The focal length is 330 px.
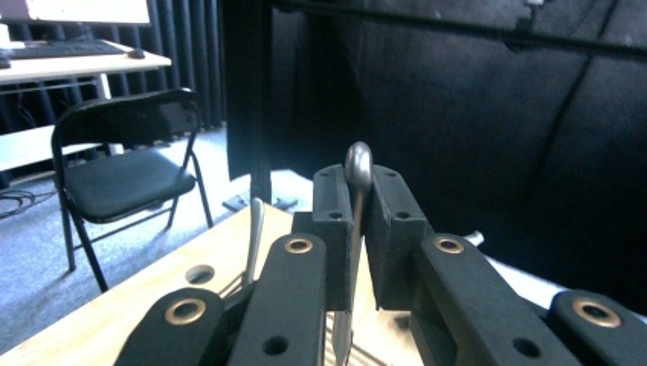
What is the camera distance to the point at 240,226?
71.0cm

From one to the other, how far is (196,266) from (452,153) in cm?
103.4

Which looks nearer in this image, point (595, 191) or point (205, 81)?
point (595, 191)

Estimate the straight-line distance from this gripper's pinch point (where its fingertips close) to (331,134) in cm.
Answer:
148.0

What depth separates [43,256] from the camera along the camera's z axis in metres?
1.369

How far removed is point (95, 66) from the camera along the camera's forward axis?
1257 mm

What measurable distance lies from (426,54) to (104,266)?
1.513 metres

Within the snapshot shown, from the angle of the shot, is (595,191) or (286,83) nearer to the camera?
(595,191)

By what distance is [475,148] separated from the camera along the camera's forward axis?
1.228 m

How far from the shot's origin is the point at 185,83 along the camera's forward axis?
2385 millimetres

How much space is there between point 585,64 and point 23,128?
2359 millimetres

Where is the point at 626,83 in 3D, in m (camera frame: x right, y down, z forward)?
(0.864, -0.287, 0.939)

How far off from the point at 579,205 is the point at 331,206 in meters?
1.329

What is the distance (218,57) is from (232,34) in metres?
1.213

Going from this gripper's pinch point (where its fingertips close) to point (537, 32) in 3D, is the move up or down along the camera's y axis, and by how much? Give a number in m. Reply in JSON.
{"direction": "up", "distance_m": 0.447}

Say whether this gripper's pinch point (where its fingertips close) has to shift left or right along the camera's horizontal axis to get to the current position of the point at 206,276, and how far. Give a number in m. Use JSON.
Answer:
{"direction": "left", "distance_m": 0.215}

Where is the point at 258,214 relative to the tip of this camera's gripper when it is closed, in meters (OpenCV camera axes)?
(-0.091, 0.031, 0.303)

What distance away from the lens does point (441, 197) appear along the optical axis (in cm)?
137.2

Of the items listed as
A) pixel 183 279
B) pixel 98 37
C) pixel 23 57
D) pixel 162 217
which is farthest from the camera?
pixel 98 37

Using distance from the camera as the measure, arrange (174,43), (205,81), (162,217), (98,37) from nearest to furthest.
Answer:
(162,217), (98,37), (174,43), (205,81)

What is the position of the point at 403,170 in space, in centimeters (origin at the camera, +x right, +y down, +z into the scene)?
(34.4, -5.8, 142.8)

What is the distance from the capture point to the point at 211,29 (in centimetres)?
237.1

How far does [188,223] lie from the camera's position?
1629 millimetres

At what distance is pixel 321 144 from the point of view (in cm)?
163.5

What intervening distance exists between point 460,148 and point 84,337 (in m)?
1.222

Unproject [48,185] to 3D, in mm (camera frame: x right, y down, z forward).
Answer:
(-1516, 10, 1807)

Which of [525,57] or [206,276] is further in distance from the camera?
[525,57]
